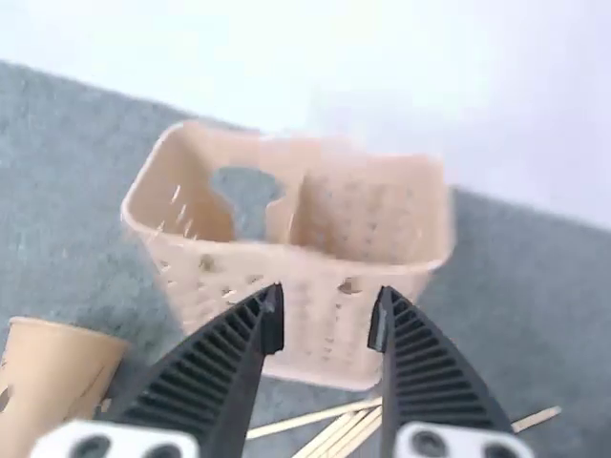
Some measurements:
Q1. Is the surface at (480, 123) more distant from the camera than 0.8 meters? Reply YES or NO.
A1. NO.

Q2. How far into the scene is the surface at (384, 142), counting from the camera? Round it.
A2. 40 centimeters or so.

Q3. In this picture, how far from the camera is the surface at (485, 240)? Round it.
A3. That's 37 centimeters.

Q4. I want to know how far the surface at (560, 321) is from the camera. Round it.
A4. Its depth is about 34 centimeters.

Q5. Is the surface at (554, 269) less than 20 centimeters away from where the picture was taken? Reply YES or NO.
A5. NO.

